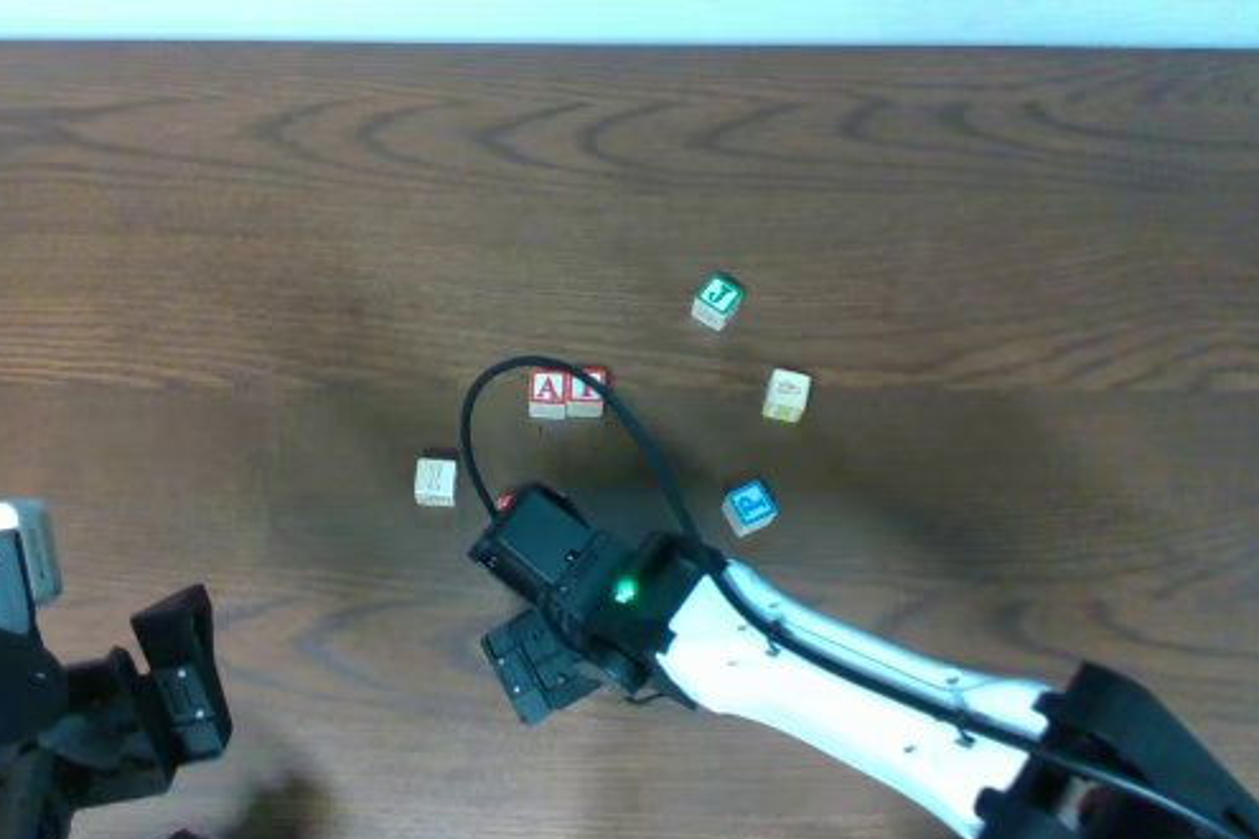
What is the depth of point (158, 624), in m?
0.467
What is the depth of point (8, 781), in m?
0.339
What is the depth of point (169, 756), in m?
0.471
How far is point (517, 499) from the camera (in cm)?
64.2
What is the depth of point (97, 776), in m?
0.465
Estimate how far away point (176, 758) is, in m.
0.487
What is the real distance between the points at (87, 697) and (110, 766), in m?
0.034
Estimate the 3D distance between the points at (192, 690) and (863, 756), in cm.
28.1
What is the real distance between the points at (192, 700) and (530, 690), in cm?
32.0
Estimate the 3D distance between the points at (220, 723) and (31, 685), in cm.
13.7
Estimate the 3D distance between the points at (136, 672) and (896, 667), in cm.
31.0
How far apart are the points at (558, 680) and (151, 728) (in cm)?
33.1
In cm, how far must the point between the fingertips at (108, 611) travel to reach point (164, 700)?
9.3
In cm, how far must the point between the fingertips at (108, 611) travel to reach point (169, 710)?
9.3
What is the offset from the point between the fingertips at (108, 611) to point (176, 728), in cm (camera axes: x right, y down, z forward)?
5.4, 4.0, -6.7
